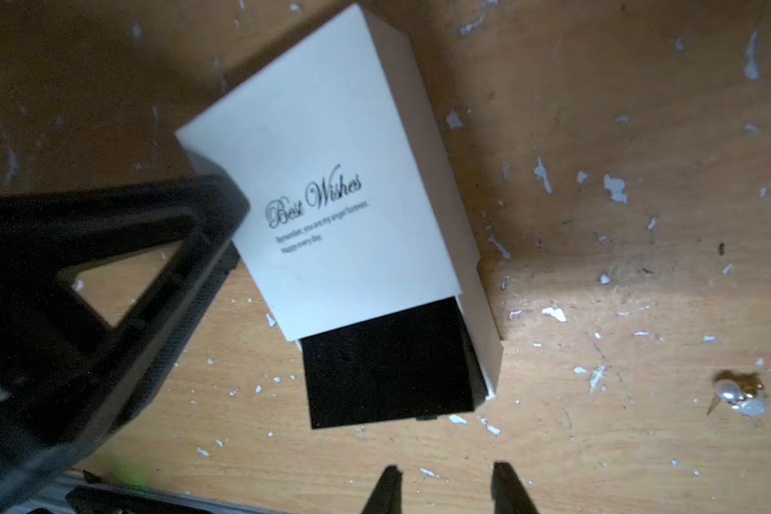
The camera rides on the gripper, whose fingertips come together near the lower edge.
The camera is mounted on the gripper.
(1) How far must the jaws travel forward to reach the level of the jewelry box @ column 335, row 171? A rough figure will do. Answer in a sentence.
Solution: The approach depth from the fingertips to the jewelry box @ column 335, row 171 is about 5 cm.
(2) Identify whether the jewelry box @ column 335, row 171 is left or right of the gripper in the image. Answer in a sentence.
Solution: Horizontally, the jewelry box @ column 335, row 171 is offset from the gripper to the left.
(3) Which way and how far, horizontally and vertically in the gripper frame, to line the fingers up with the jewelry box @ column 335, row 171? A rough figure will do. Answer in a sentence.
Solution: It's 4 cm to the left and 7 cm up in the gripper's frame.
